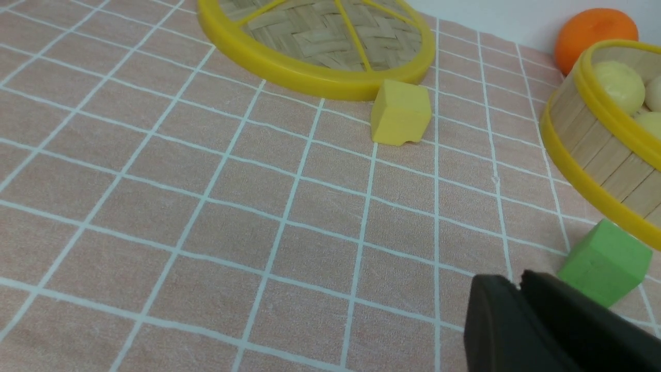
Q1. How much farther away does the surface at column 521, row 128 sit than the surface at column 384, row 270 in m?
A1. by 0.153 metres

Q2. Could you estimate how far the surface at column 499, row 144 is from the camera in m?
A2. Approximately 0.397 metres.

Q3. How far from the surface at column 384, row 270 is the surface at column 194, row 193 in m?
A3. approx 0.120 metres

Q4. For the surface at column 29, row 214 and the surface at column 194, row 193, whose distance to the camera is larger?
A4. It would be the surface at column 194, row 193.

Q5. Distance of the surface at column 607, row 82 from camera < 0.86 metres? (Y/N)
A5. Y

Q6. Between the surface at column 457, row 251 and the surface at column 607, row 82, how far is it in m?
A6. Best guess: 0.221 metres.

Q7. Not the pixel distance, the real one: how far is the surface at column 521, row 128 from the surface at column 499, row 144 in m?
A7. Somewhere around 0.046 metres.

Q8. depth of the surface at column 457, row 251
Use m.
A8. It's about 0.299 metres away.

